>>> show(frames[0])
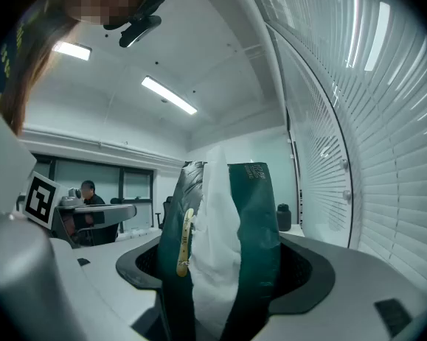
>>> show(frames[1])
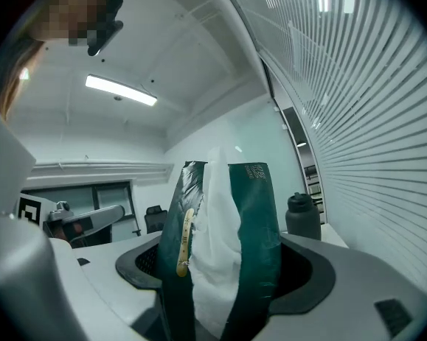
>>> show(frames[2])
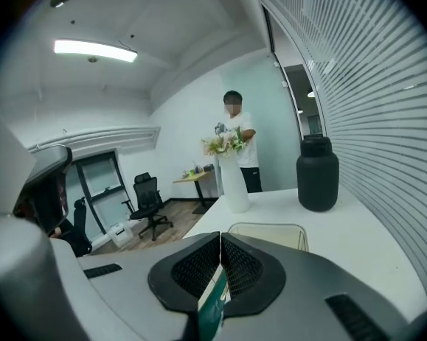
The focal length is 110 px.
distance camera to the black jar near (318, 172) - 0.24 m
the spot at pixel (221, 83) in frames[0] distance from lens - 2.33 m
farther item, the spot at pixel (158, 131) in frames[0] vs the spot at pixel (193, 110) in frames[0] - the spot at pixel (158, 131) in frames[0]
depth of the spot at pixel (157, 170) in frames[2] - 3.10 m
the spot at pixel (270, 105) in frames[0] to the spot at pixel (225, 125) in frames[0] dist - 1.41 m
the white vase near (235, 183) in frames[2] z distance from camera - 0.41 m
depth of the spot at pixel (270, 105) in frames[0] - 2.55 m
